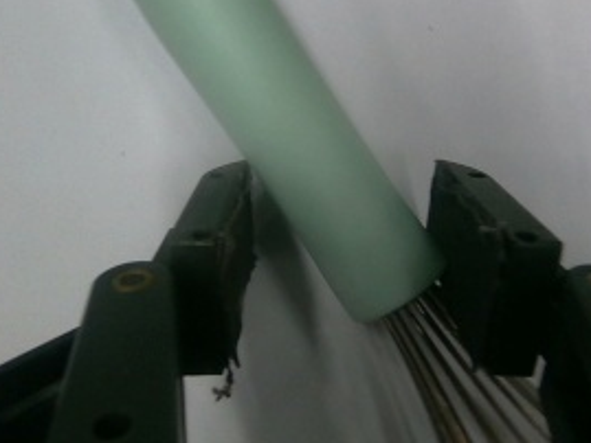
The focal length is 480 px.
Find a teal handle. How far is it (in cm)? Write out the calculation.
Location: (214, 18)
Opposite edges: (224, 127), (312, 69)
Size in the image = √((312 − 224)² + (127 − 69)²) = 105 px
True size ≈ 2.4 cm
Distance = focal length × true size / size in the image = 480 × 2.4 / 105 = 11.0 cm
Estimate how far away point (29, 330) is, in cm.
10.6
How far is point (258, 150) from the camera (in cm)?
10.1
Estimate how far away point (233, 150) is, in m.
0.114
